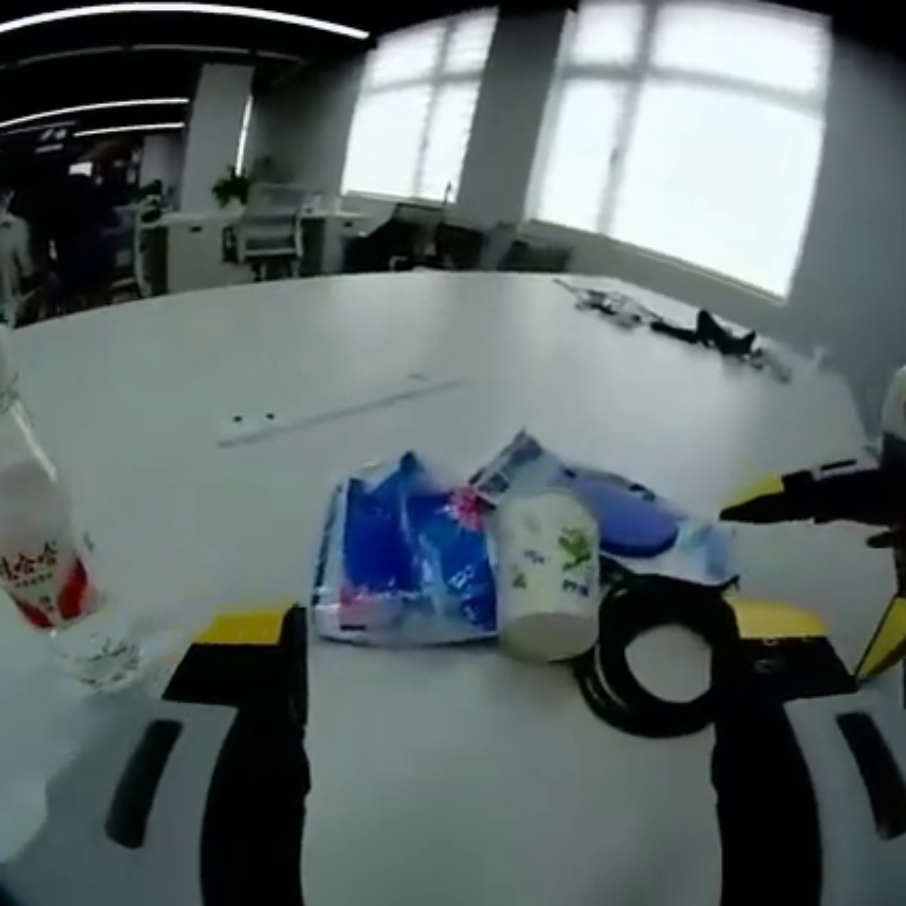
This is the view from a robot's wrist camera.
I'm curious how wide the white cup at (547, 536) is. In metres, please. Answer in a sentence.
To grasp the white cup at (547, 536), the gripper must open about 0.053 metres.
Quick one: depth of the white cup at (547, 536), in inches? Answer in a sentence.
The estimated depth of the white cup at (547, 536) from the camera is 9.2 inches.
